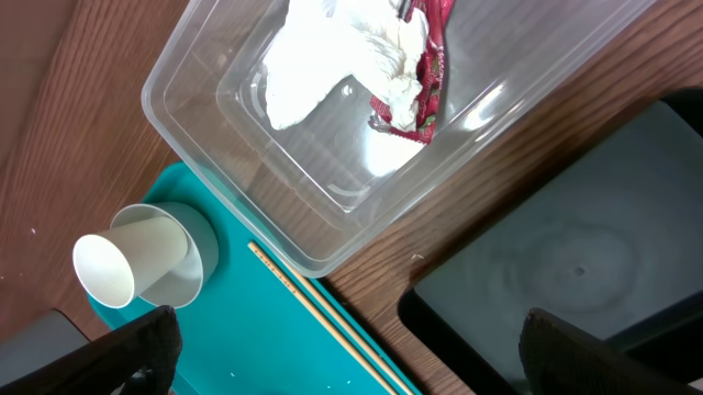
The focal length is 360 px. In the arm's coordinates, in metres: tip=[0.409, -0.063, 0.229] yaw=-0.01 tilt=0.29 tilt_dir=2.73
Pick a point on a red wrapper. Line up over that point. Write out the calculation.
Red wrapper: at (431, 77)
Going straight down, the gripper lands at: (420, 156)
Offset right in the picture ≈ 0.006 m
Offset up in the picture ≈ 0.065 m
Picture right, in the arm's axes = (cos(yaw), sin(yaw)) = (cos(-0.01), sin(-0.01)) = (1.000, -0.010)
Picture up, in the arm's axes = (-sin(yaw), cos(yaw)) = (0.010, 1.000)
Move = offset right × picture right + offset up × picture up = 0.006 × (1.000, -0.010) + 0.065 × (0.010, 1.000) = (0.007, 0.065) m
New position = tip + move = (0.409, -0.063) + (0.007, 0.065) = (0.416, 0.002) m
Length of the move = √(0.007² + 0.065²) = 0.065 m
Already lined up (within 0.02 m)? 0.065 ≥ 0.02, so no
